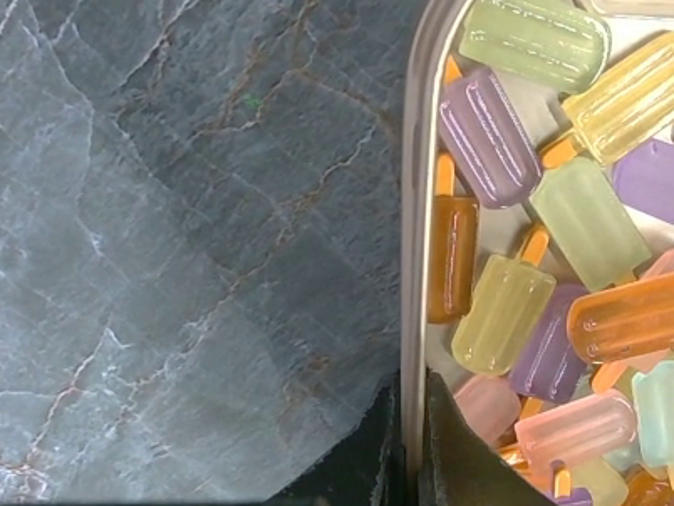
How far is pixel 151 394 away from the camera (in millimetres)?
154

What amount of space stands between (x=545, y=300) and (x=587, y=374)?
0.02 meters

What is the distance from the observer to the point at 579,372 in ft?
0.46

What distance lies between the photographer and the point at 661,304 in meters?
0.13

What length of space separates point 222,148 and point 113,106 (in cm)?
2.1

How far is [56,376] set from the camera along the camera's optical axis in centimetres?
15.2

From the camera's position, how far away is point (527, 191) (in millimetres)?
132

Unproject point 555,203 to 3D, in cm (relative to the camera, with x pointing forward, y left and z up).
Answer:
(13.2, -4.5, 1.0)

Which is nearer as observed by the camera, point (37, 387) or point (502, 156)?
point (502, 156)

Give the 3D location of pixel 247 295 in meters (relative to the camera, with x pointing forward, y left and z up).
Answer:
(0.146, 0.019, -0.009)

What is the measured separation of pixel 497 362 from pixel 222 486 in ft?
0.24

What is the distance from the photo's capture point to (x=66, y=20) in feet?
0.42

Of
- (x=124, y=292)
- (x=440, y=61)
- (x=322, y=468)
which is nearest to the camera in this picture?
(x=322, y=468)

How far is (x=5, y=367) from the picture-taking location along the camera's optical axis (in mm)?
151

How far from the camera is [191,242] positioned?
14.2 centimetres

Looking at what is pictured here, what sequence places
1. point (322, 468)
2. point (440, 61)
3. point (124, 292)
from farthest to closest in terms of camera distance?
point (124, 292) → point (440, 61) → point (322, 468)

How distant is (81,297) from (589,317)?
0.11m

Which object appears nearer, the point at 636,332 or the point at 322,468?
the point at 322,468

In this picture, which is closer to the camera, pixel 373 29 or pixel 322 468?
pixel 322 468

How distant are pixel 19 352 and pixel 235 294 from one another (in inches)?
1.92

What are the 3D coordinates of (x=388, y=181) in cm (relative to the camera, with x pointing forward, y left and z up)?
(13.7, -1.1, 1.5)

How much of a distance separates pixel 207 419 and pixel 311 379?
0.087ft

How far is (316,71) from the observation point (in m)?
0.13
